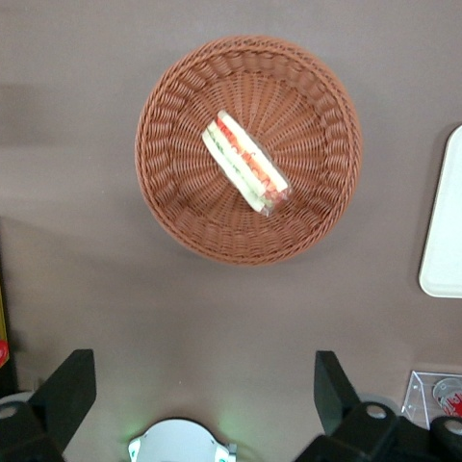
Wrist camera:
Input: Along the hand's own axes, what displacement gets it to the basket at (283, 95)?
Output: The fingertips will meet the basket after a gripper-frame move of 78 millimetres to the right, 181 millimetres up and 368 millimetres forward.
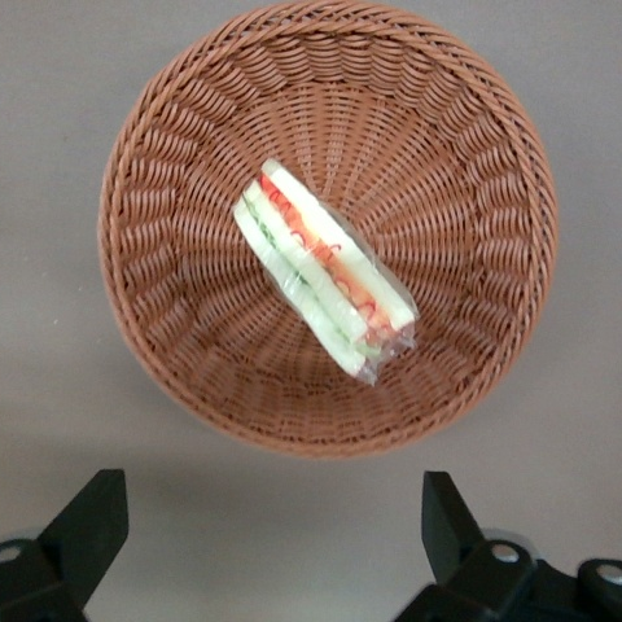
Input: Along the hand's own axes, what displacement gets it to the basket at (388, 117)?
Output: The fingertips will meet the basket after a gripper-frame move of 62 millimetres to the right, 156 millimetres up and 201 millimetres forward.
